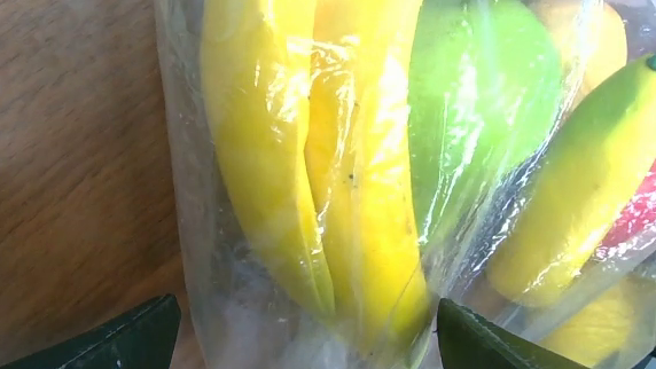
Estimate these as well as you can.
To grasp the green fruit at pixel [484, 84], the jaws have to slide right.
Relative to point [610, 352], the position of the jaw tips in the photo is higher.
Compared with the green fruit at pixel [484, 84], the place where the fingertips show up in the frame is lower.
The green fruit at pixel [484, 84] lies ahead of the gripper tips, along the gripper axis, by 4.3 cm.
